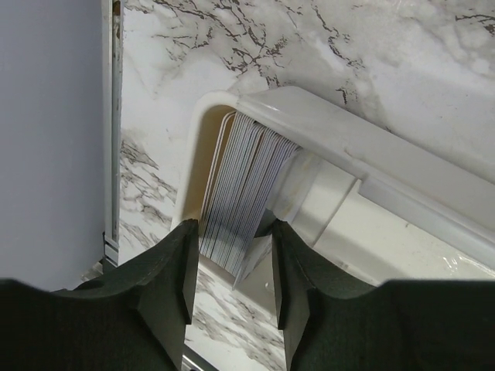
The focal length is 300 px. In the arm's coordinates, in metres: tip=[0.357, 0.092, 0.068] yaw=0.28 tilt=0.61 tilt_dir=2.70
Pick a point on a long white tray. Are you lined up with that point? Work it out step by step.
Long white tray: at (371, 154)
Spot straight below the gripper: (236, 227)
Error right in the picture: about 0.054 m
Error up in the picture: about 0.047 m
Picture right, in the arm's axes = (cos(yaw), sin(yaw)) = (cos(0.28), sin(0.28)) = (0.961, 0.276)
Picture up, in the arm's axes = (-sin(yaw), cos(yaw)) = (-0.276, 0.961)
Move = error right * picture right + error up * picture up = 0.054 * (0.961, 0.276) + 0.047 * (-0.276, 0.961) = (0.039, 0.060) m
Goal = tip + move = (0.357, 0.092) + (0.039, 0.060) = (0.396, 0.152) m
Length of the move = sqrt(0.039^2 + 0.060^2) = 0.072 m
Lined up (within 0.02 m)? 0.072 >= 0.02, so no
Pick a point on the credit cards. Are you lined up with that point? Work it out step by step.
Credit cards: at (240, 182)
Spot straight below the gripper: (236, 227)
Error right in the picture: about 0.008 m
Error up in the picture: about 0.031 m
Picture right, in the arm's axes = (cos(yaw), sin(yaw)) = (cos(0.28), sin(0.28)) = (0.961, 0.276)
Picture up, in the arm's axes = (-sin(yaw), cos(yaw)) = (-0.276, 0.961)
Move = error right * picture right + error up * picture up = 0.008 * (0.961, 0.276) + 0.031 * (-0.276, 0.961) = (-0.001, 0.032) m
Goal = tip + move = (0.357, 0.092) + (-0.001, 0.032) = (0.356, 0.124) m
Length of the move = sqrt((-0.001)^2 + 0.032^2) = 0.032 m
Lined up (within 0.02 m)? 0.032 >= 0.02, so no
